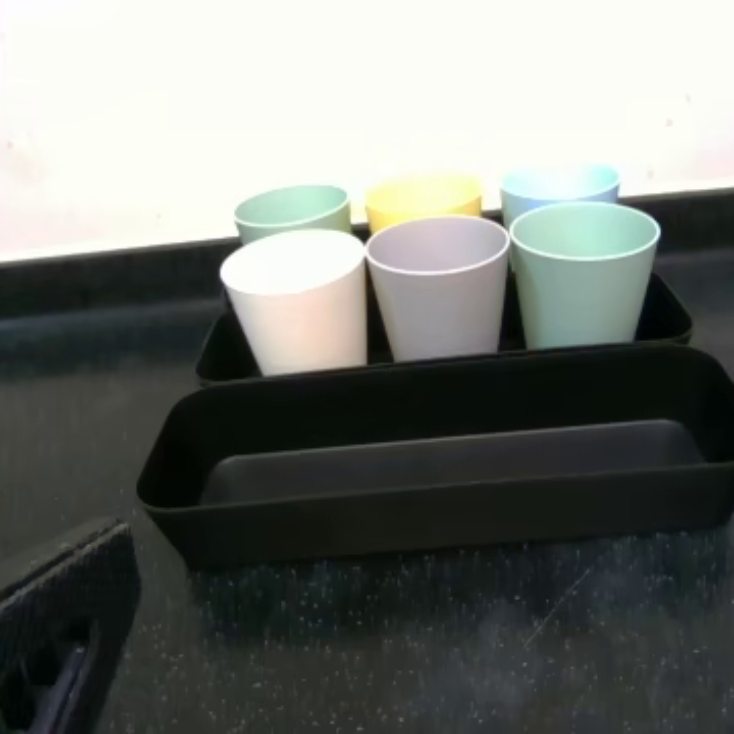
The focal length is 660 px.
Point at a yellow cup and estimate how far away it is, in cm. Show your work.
Position in the image: (433, 194)
Endpoints: (366, 209), (480, 189)
Size in pixels = √((480 − 366)² + (209 − 189)²) = 116 px
Actual size ≈ 7.7 cm
Distance from the camera = focal length × actual size ÷ size in pixels = 660 × 7.7 ÷ 116 = 43.8 cm
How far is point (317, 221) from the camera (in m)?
0.41
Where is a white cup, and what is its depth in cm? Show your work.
Position in the image: (323, 325)
Endpoints: (234, 308), (364, 294)
Size in pixels = √((364 − 234)² + (308 − 294)²) = 131 px
Actual size ≈ 6.6 cm
Distance from the camera = focal length × actual size ÷ size in pixels = 660 × 6.6 ÷ 131 = 33.3 cm
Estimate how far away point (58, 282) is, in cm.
50.0
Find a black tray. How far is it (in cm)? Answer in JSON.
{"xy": [567, 441], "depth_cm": 33.6}
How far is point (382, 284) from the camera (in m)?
0.34
